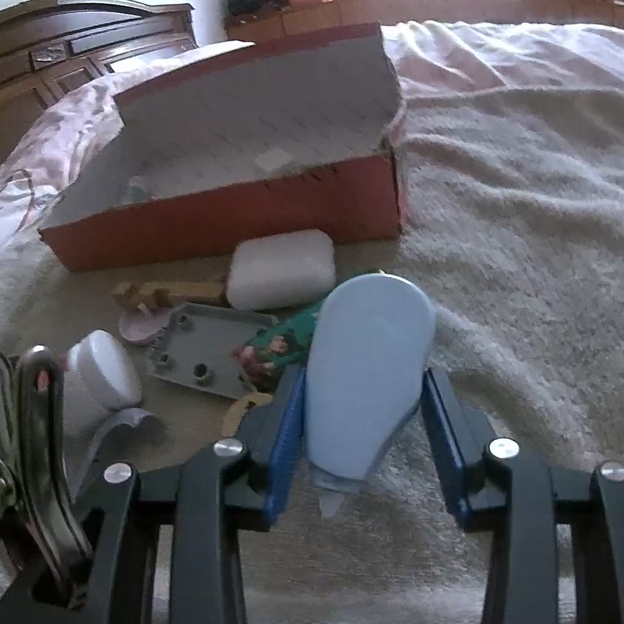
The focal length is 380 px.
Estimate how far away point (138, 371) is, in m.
0.171
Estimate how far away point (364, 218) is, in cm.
19.5
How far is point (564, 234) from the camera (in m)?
0.182
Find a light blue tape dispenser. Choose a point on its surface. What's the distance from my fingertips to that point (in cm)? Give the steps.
Where the fingertips would meet: pixel (363, 383), depth ≈ 12.9 cm
Light blue tape dispenser: pixel (368, 370), depth ≈ 11.3 cm
Ahead = object depth − fingertip depth = 11.3 − 12.9 = -1.6 cm
Right of the fingertips ≈ 0.1 cm
Down from the fingertips ≈ -0.9 cm
Straight-line distance = √(ahead² + right² + down²) = √((-1.6)² + 0.1² + (-0.9)²) = 1.8 cm
